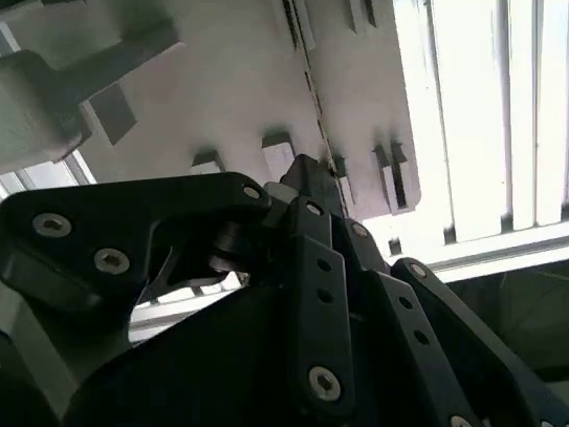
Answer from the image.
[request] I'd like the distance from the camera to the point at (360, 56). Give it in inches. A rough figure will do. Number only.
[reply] 9
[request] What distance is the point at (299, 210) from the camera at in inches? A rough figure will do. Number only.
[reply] 5
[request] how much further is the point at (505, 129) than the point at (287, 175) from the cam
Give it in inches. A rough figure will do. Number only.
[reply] 4
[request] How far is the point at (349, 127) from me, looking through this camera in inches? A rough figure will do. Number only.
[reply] 10
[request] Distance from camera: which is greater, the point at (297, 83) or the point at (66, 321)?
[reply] point at (297, 83)
